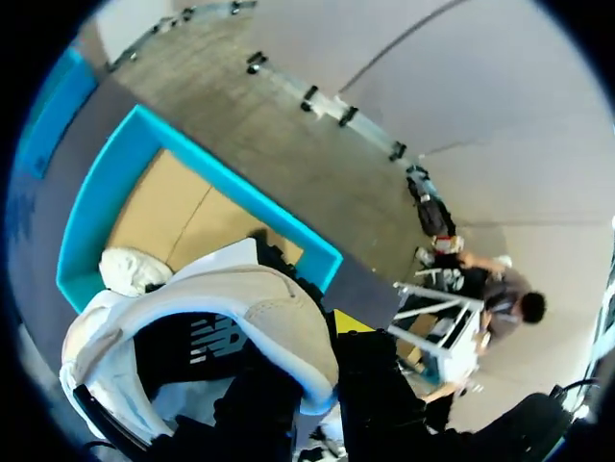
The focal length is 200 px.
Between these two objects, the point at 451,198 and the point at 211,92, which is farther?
the point at 451,198

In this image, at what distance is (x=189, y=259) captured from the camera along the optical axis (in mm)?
301

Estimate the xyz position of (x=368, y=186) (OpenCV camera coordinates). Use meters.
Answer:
(0.341, -0.361, 1.390)

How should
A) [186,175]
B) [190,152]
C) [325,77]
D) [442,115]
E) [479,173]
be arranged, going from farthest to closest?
[479,173]
[325,77]
[442,115]
[186,175]
[190,152]

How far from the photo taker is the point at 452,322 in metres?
0.877

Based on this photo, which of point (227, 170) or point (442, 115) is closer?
point (227, 170)

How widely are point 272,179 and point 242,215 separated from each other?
2.805 ft

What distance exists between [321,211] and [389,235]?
58.4 cm

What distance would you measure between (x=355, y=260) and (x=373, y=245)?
1.015m

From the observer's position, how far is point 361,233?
1.374 meters

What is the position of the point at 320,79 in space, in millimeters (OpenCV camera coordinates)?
(-2, -1031, 1035)

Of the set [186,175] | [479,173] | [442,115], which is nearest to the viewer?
[186,175]

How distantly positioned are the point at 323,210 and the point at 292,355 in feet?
3.983

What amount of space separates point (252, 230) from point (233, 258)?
234mm

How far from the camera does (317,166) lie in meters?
1.234

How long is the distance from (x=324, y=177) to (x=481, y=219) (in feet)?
4.819

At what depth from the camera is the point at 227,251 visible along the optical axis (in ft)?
0.416

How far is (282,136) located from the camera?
1.136 meters

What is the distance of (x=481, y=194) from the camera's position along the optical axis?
1.236 meters

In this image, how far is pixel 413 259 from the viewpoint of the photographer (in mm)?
1597

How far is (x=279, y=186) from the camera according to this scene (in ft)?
3.757

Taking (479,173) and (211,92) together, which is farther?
(479,173)

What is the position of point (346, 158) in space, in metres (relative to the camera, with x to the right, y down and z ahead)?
(0.177, -0.539, 1.315)
